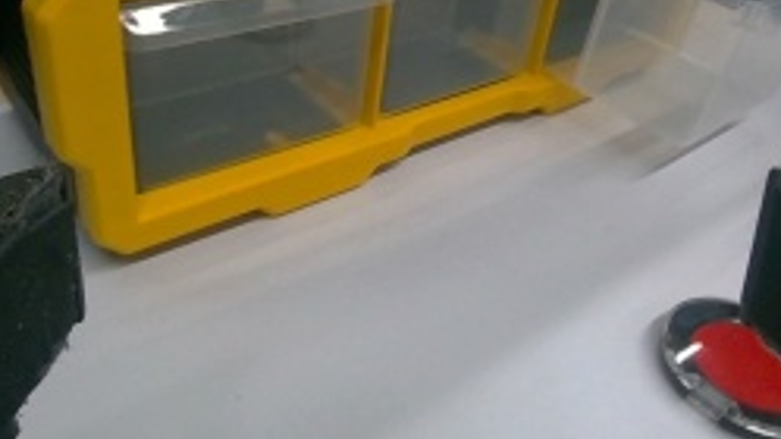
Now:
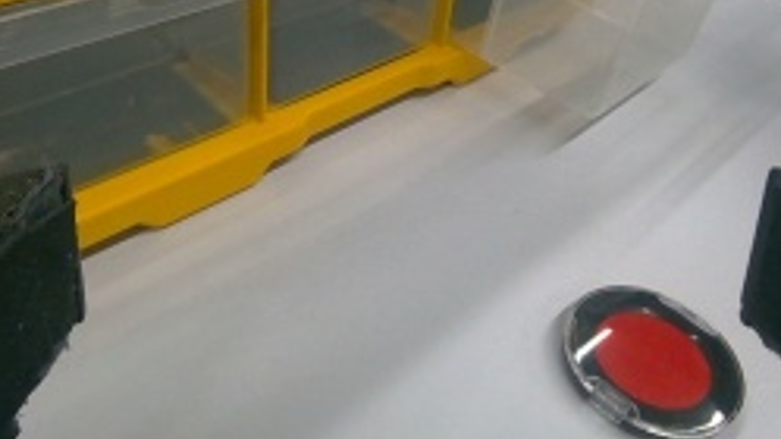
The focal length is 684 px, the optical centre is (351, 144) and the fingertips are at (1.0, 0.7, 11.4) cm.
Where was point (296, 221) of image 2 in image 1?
[400, 220]
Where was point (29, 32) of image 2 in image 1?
[201, 17]
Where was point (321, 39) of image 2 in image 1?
[423, 62]
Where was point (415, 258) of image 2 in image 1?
[513, 260]
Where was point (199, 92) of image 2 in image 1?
[313, 99]
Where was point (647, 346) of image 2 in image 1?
[746, 352]
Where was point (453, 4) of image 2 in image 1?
[548, 37]
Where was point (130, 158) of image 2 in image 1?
[252, 149]
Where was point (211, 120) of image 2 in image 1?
[325, 123]
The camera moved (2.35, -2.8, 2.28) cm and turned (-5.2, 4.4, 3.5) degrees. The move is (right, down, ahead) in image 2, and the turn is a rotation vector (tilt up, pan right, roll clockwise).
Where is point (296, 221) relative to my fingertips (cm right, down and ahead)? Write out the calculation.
Same point in image 1: (400, 220)
Lens distortion: small
With the camera's turn undone = (400, 220) rotated by (5.2, -4.4, -3.5) degrees = (350, 156)
Parallax in y = 156 - 221 = -65 px
Pixels from centre = 156 - 144 = 12 px
Depth = (focal length * move down - pixels from centre * move ahead) / parallax = (684 * (-2.8) - 12 * 2.28) / (-65) = (-1915.2 - 27.36) / (-65) = -1942.56 / (-65) = 29.9 cm
Right of the camera = (x - centre x) * depth / focal length = (296 - 351) * 29.9 / 684 = -2.4 cm
Down from the camera = (y - centre y) * depth / focal length = (221 - 144) * 29.9 / 684 = 3.4 cm
Offset = (right, down, depth) - fingertips = (-2.4, 3.4, 29.9) - (1.0, 0.7, 11.4) = (-3.4, 2.7, 18.5) cm
If I closed now, would that point be between the fingertips? no
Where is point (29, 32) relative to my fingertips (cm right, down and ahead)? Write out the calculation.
Same point in image 1: (201, 17)
Lens distortion: small
With the camera's turn undone = (201, 17) rotated by (5.2, -4.4, -3.5) degrees = (131, -40)
Parallax in x = 131 - 29 = 102 px
Pixels from centre = 131 - 351 = -220 px
Depth = (focal length * move right - pixels from centre * move ahead) / parallax = (684 * 2.35 - (-220) * 2.28) / 102 = (1607.4 - (-501.6)) / 102 = 2109 / 102 = 20.7 cm
Right of the camera = (x - centre x) * depth / focal length = (29 - 351) * 20.7 / 684 = -9.7 cm
Down from the camera = (y - centre y) * depth / focal length = (32 - 144) * 20.7 / 684 = -3.4 cm
Offset = (right, down, depth) - fingertips = (-9.7, -3.4, 20.7) - (1.0, 0.7, 11.4) = (-10.7, -4.1, 9.3) cm
If I closed now, would that point be between the fingertips? no
